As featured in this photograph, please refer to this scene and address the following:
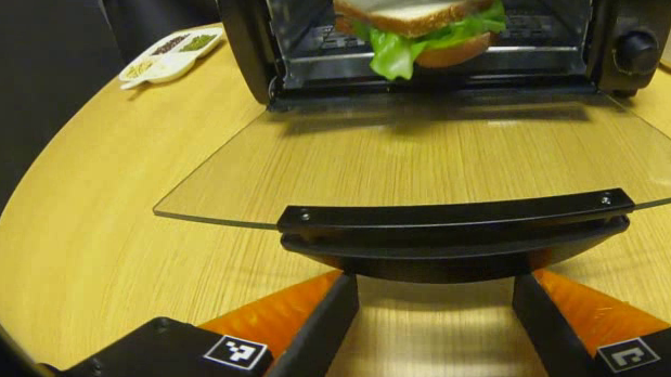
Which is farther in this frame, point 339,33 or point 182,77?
point 182,77

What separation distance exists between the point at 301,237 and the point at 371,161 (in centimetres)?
11.9

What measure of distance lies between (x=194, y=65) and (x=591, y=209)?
0.491m

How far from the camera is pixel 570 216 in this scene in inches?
3.61

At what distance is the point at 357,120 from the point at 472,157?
9.9cm

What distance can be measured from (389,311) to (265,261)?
0.262ft

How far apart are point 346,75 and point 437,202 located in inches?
5.28

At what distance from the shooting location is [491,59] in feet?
0.706

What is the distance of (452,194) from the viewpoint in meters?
0.198

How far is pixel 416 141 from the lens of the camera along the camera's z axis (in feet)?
0.776

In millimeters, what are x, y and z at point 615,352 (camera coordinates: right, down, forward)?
(65, 55, 59)

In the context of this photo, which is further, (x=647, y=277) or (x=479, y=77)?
(x=479, y=77)

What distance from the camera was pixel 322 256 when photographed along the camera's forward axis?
0.418 feet

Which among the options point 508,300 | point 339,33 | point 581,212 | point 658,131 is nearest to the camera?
point 581,212

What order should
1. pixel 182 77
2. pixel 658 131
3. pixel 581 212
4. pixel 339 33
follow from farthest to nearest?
pixel 182 77 → pixel 339 33 → pixel 658 131 → pixel 581 212

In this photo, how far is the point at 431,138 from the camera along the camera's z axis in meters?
0.234

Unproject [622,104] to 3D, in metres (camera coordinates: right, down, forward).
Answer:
(0.230, -0.071, 0.202)

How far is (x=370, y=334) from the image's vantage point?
0.157 m

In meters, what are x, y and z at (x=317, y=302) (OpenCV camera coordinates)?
(-0.010, 0.050, 0.130)

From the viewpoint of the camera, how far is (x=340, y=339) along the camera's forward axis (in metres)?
0.131

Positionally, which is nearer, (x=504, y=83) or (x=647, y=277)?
(x=647, y=277)

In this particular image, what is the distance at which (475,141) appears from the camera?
0.727ft
